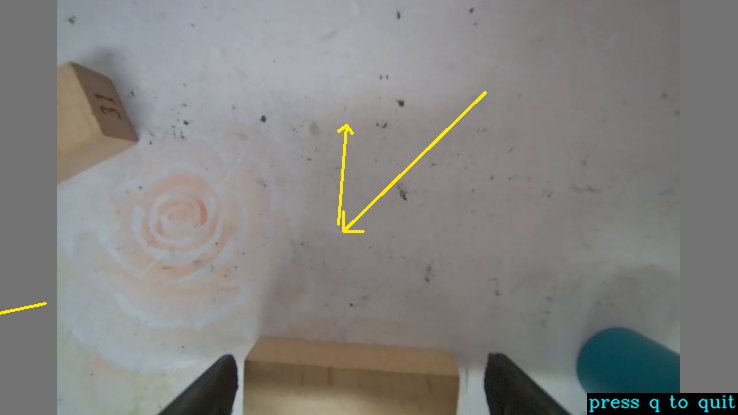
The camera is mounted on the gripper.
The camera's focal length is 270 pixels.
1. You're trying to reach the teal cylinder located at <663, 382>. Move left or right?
right
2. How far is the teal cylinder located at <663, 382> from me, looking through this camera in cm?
8.1
